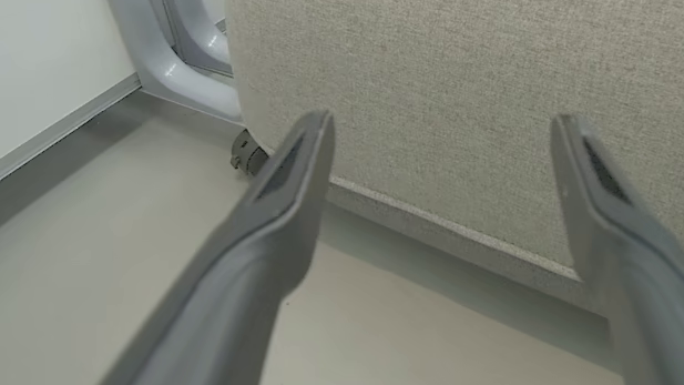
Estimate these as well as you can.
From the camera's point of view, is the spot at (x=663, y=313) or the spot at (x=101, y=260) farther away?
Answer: the spot at (x=101, y=260)
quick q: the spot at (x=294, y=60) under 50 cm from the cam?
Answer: yes
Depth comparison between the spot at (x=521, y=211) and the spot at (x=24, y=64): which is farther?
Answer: the spot at (x=24, y=64)
